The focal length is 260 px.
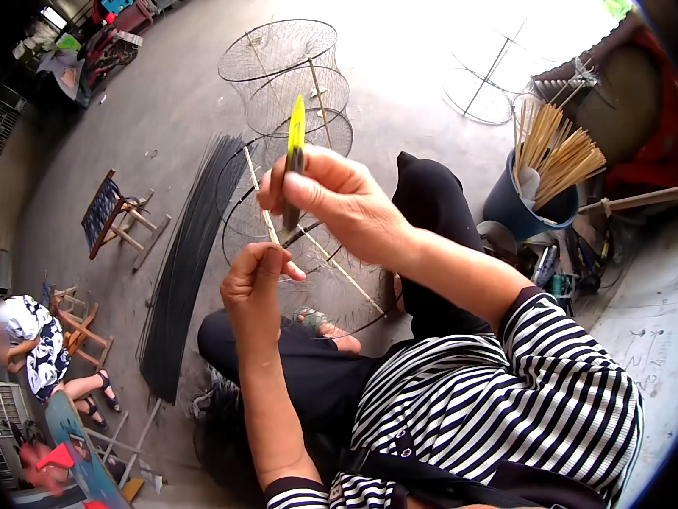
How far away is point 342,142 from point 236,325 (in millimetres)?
811

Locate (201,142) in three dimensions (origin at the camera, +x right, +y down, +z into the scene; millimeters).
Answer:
(-638, -524, 1018)

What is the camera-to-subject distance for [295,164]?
163 millimetres

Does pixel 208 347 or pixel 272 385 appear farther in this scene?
pixel 208 347

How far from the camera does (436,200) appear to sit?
0.374 metres

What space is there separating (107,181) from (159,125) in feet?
2.029

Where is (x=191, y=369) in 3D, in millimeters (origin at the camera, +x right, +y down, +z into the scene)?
(-550, 439, 805)

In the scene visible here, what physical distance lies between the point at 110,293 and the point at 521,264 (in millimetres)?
1690

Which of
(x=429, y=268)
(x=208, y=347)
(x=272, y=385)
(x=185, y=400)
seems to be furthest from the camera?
(x=185, y=400)

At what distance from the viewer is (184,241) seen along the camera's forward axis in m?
0.889

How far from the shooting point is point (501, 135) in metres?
0.822

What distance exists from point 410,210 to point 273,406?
32.9 centimetres

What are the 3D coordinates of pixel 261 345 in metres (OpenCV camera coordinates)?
(-0.076, 0.091, 0.240)

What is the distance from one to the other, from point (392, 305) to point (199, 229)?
0.737 meters

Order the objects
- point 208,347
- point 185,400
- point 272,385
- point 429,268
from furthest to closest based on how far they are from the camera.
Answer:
point 185,400 → point 208,347 → point 272,385 → point 429,268

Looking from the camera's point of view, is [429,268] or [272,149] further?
[272,149]

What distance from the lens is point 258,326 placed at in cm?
23.4

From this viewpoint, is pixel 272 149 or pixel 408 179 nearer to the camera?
pixel 408 179

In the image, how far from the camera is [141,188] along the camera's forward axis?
103.8 centimetres

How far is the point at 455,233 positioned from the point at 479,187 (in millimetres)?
555

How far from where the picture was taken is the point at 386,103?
899 mm

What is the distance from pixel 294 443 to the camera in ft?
0.921

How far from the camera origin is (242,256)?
0.780 feet
